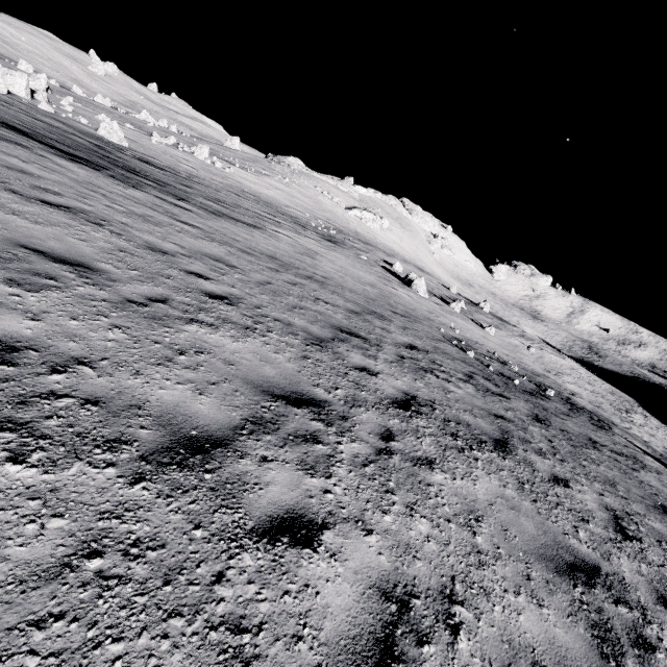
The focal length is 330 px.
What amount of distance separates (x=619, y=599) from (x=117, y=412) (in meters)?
6.00

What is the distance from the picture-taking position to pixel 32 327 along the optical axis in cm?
348

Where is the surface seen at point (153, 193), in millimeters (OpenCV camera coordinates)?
(-7100, -5536, 13172)

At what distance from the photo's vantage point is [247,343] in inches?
212

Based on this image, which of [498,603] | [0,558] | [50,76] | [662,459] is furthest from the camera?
[50,76]

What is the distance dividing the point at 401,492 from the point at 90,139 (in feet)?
78.9

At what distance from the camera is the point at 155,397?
3412 millimetres

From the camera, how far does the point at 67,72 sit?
7256 centimetres

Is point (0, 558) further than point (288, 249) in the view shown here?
No

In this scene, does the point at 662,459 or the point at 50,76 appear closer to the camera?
the point at 662,459

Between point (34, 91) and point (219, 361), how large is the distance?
33.6m

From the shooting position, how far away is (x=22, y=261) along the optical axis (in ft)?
14.8

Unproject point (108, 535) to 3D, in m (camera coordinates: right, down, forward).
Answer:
(-1.45, 1.31, 2.16)

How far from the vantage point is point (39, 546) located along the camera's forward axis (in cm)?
195

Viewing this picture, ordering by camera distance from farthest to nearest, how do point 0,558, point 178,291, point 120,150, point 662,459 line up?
point 120,150 > point 662,459 > point 178,291 > point 0,558

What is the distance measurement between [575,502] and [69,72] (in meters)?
110

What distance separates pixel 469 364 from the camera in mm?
12125

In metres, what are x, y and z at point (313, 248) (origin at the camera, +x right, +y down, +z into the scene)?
(-1.29, -5.40, 21.19)

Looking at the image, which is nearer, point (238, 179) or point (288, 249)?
point (288, 249)

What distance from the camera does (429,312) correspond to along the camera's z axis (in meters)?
20.7

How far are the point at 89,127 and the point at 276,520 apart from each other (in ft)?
97.6

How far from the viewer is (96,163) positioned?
13.3m

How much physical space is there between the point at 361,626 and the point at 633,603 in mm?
3985
